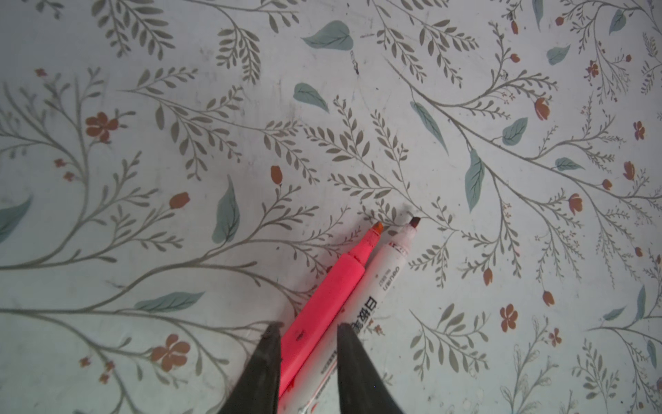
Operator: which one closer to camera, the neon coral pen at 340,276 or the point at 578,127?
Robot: The neon coral pen at 340,276.
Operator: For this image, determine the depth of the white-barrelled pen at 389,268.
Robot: 0.125 m.
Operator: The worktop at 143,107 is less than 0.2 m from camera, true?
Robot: Yes.
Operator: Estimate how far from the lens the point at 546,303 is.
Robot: 0.167 m.
